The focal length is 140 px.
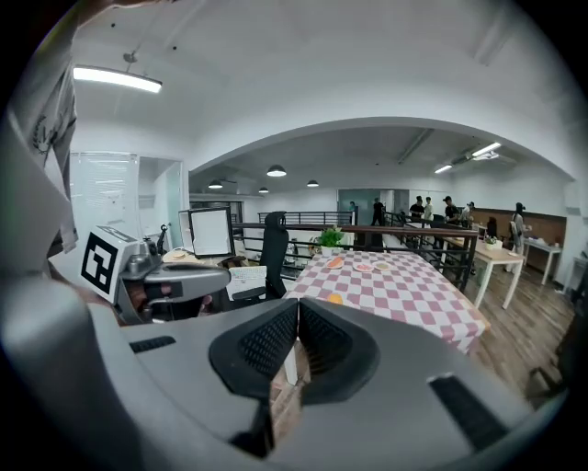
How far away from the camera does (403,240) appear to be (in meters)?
3.771

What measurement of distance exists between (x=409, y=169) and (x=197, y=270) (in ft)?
22.330

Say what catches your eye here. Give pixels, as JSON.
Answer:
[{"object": "orange food", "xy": [335, 299]}]

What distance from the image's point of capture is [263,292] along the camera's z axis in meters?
0.903

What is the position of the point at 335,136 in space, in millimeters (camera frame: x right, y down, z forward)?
(1226, -3088, 3845)

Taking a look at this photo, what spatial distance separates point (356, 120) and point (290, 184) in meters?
5.829

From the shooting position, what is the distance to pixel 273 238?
124.1cm

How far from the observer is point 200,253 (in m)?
1.116

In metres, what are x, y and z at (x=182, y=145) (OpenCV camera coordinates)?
(-2.502, -1.879, 2.175)

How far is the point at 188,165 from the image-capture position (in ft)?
7.903

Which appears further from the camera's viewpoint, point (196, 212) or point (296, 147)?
point (296, 147)

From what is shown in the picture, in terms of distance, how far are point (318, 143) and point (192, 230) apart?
4770mm

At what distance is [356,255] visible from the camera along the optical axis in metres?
1.208

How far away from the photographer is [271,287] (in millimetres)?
1144

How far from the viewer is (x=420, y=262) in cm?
92.3

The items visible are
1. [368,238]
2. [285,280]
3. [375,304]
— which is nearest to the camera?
[375,304]

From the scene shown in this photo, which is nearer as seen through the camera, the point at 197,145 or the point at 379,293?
the point at 379,293

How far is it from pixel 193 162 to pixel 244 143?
1.675 meters
